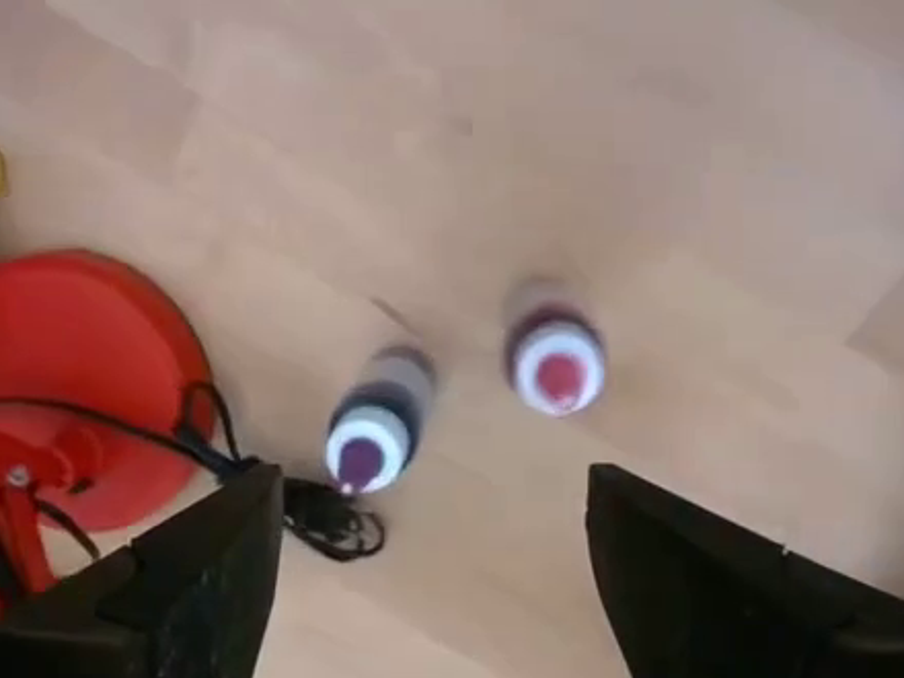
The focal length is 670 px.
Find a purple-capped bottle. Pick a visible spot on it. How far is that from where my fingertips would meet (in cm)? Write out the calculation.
Where the fingertips would meet: at (441, 492), depth ≈ 11.0 cm
Purple-capped bottle: at (381, 413), depth ≈ 24.3 cm
Ahead = object depth - fingertip depth = 24.3 - 11.0 = 13.3 cm
Right of the fingertips ≈ -1.0 cm
Down from the fingertips ≈ -0.5 cm
Total distance = √(ahead² + right² + down²) = √(13.3² + (-1.0)² + (-0.5)²) = 13.3 cm
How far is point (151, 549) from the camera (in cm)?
7.3
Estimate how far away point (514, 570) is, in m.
0.34
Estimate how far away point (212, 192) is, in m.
0.32
